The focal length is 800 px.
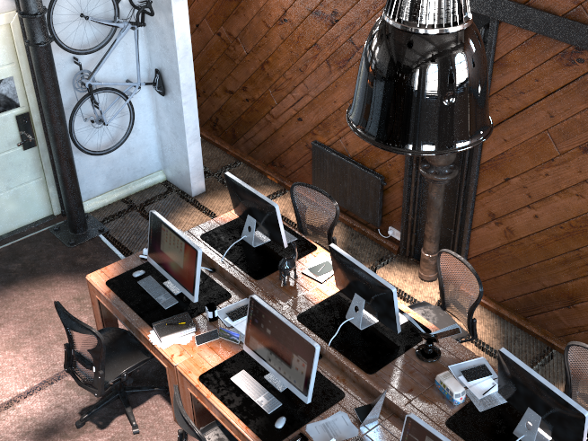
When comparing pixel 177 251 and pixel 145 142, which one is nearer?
pixel 177 251

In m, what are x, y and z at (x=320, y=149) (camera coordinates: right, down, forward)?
(0.28, -0.74, 8.34)

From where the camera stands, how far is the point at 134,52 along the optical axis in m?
8.40

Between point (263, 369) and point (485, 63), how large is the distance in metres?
3.92

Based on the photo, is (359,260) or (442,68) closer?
(442,68)

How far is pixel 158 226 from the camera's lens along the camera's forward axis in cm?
646

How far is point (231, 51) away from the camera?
29.6 feet

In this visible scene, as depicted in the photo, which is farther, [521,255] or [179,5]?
[179,5]

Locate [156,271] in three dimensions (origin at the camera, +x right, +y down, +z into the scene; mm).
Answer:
(-1140, 427, 6746)

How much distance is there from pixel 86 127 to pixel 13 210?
120cm

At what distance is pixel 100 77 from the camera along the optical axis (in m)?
8.27

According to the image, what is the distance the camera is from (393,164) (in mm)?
7682

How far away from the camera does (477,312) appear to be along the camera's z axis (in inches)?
289

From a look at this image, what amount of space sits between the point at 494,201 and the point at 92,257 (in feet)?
13.1

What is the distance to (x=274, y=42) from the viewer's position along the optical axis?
329 inches

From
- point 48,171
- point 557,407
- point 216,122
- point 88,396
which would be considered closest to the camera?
point 557,407

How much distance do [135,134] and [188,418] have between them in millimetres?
4547

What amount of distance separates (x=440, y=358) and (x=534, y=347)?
1.54 meters

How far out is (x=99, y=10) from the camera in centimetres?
794

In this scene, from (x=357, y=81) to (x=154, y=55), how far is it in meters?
6.40

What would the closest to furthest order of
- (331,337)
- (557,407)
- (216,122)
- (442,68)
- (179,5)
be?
(442,68) < (557,407) < (331,337) < (179,5) < (216,122)

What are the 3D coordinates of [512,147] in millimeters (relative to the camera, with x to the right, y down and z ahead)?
(1805, -602, 6480)

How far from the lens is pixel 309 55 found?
801cm
